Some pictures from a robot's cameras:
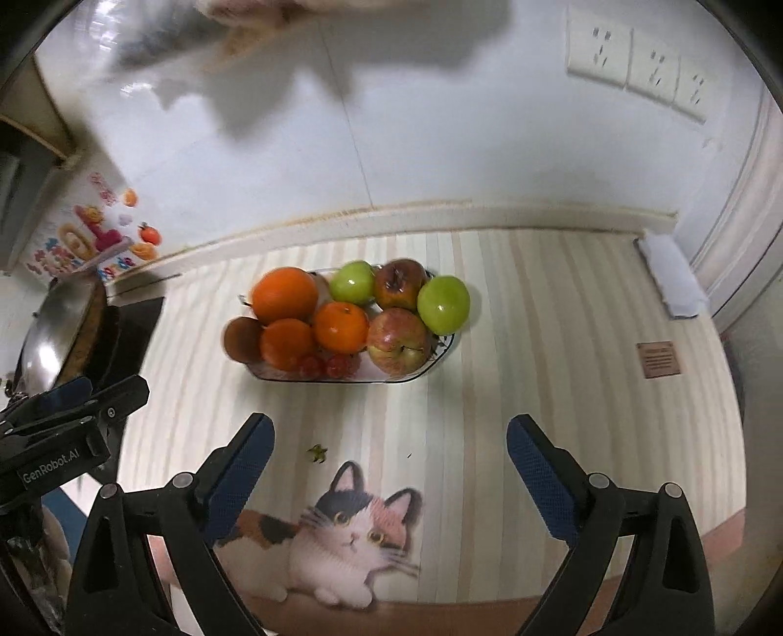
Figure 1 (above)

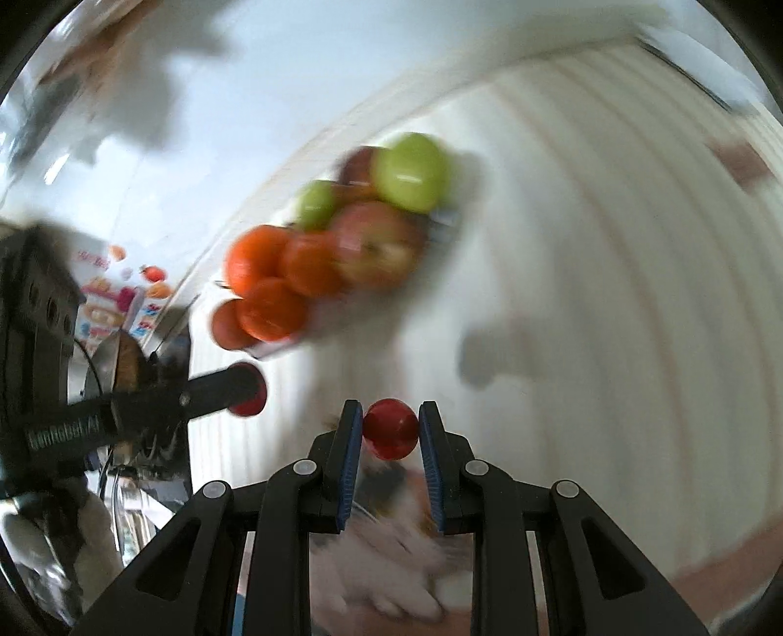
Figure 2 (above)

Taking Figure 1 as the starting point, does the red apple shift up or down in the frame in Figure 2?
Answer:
Up.
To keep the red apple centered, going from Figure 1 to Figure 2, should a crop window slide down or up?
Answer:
Up.
